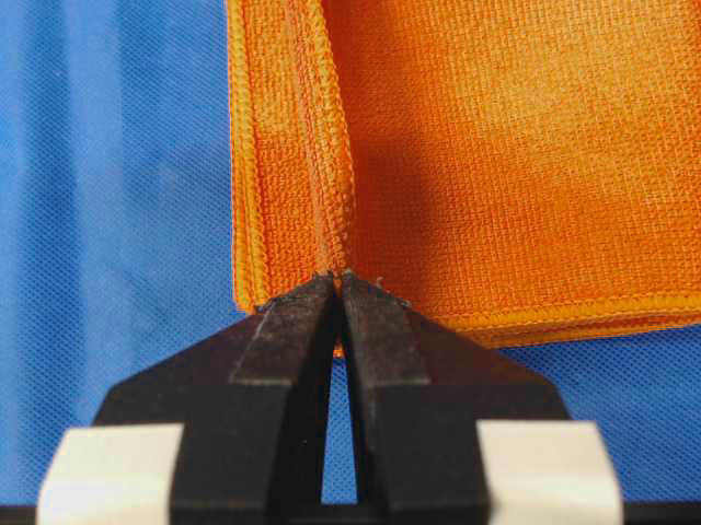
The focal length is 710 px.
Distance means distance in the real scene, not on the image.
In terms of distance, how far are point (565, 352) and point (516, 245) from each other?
0.113ft

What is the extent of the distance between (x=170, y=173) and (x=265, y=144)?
4.1 cm

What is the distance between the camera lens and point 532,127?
8.41 inches

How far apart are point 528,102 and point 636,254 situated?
56 millimetres

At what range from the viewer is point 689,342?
20.4 cm

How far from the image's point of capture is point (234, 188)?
20.9 cm

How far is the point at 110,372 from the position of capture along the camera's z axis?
218mm

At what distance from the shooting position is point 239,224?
0.679 feet

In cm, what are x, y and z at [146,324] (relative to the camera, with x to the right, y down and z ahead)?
(-6.2, 1.6, 22.1)

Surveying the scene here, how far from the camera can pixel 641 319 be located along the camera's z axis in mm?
202

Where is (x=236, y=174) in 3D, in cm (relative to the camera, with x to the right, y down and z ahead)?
(-3.2, -2.9, 20.9)

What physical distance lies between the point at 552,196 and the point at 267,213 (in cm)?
8.3

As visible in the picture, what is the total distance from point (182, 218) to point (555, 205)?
115 millimetres

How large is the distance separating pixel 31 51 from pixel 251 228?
0.110 metres

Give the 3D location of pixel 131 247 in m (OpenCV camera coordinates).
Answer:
(-0.068, -0.008, 0.225)

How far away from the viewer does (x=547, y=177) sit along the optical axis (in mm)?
210

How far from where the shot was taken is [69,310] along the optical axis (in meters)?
0.221

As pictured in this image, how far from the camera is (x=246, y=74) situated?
0.697ft
